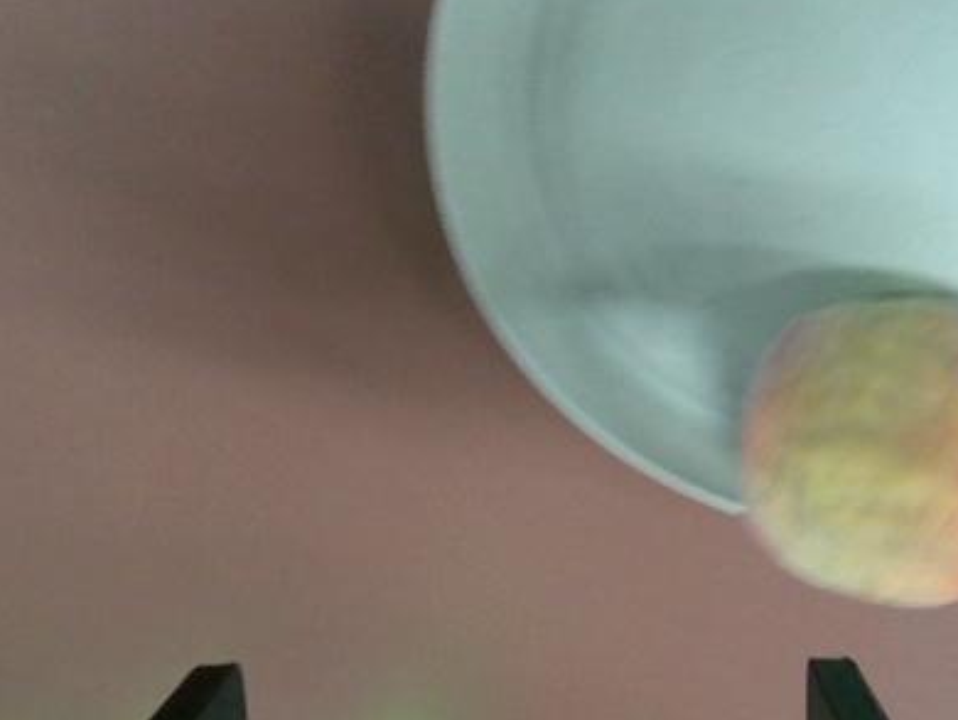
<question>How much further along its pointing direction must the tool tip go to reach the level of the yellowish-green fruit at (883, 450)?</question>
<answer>58 millimeters ahead.</answer>
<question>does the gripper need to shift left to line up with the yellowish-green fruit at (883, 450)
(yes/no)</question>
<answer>No.</answer>
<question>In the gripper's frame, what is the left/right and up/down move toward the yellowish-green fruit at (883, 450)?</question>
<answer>The gripper should go 79 millimeters right and 26 millimeters up.</answer>
